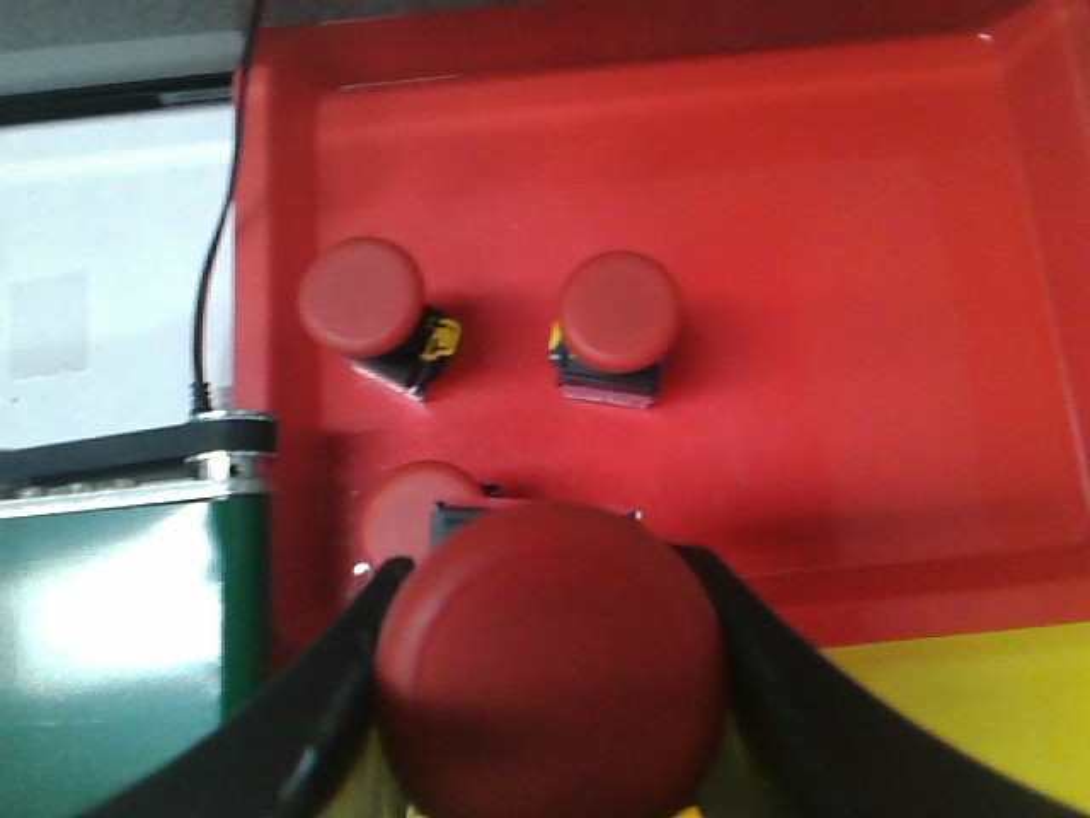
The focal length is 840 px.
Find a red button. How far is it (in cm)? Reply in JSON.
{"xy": [361, 293], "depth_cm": 25.5}
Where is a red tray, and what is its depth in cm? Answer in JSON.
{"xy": [857, 183], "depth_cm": 34.0}
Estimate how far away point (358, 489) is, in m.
0.315
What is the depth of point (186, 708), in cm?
23.9
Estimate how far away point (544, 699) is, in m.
0.082
